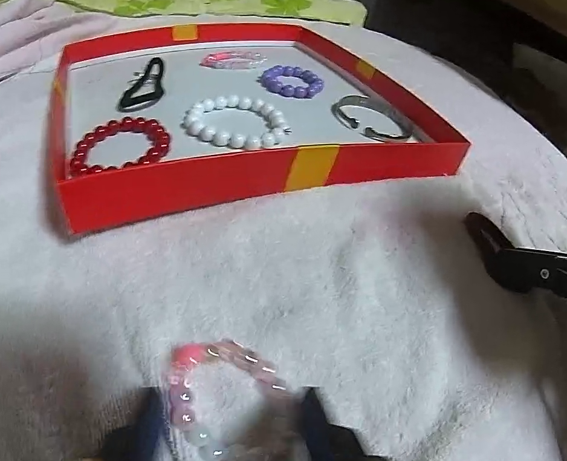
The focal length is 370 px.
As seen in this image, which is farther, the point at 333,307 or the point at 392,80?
the point at 392,80

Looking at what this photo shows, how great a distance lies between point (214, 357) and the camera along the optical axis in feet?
0.423

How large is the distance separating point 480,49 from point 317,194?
0.920 meters

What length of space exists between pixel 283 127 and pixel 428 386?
171 millimetres

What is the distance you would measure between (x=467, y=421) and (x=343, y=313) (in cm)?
7.3

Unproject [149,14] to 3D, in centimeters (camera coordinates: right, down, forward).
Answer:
(-20.3, -37.7, 52.1)

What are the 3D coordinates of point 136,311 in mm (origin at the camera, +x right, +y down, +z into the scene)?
(-58, 31, 136)

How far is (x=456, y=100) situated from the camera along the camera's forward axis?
1.384ft

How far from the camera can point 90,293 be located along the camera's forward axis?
0.138 metres

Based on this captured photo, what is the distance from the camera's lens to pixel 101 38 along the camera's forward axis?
0.303m

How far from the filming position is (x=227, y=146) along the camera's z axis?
0.719ft

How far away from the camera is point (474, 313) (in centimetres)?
16.7

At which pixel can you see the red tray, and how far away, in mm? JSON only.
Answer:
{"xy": [259, 184], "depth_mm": 186}

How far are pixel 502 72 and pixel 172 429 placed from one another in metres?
1.009

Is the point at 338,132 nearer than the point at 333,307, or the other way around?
the point at 333,307

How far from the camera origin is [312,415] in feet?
0.324

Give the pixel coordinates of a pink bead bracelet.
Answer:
(221, 402)

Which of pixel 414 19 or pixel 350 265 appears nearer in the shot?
pixel 350 265

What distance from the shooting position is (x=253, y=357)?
132 mm
